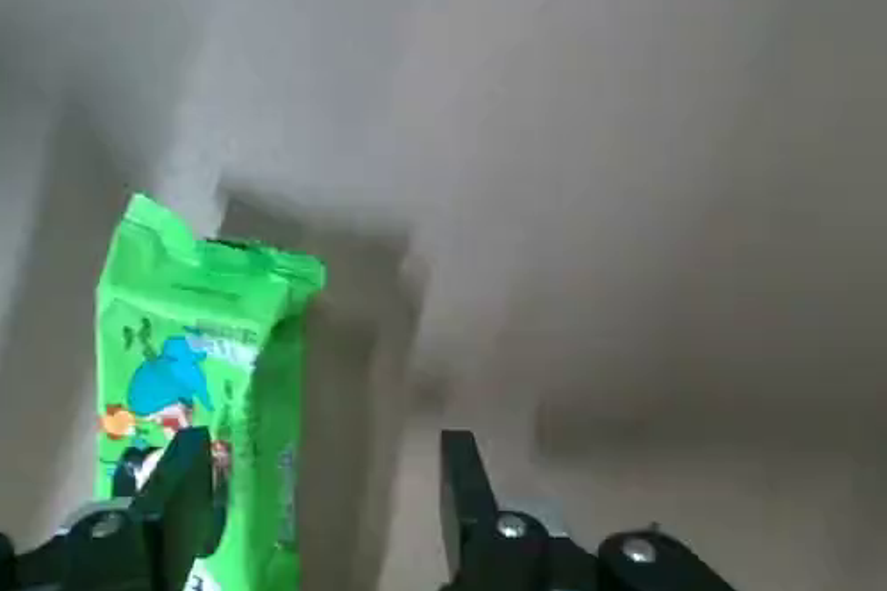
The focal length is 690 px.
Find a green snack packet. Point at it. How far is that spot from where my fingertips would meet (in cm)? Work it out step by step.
Where the fingertips would meet: at (328, 456), depth ≈ 15.6 cm
Green snack packet: at (198, 317), depth ≈ 15.5 cm
Forward = object depth - fingertip depth = 15.5 - 15.6 = -0.1 cm
Right of the fingertips ≈ -2.9 cm
Down from the fingertips ≈ -3.1 cm
Straight-line distance = √(forward² + right² + down²) = √((-0.1)² + (-2.9)² + (-3.1)²) = 4.2 cm
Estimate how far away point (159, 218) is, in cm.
17.0
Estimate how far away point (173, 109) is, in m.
0.195
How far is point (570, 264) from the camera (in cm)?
16.3
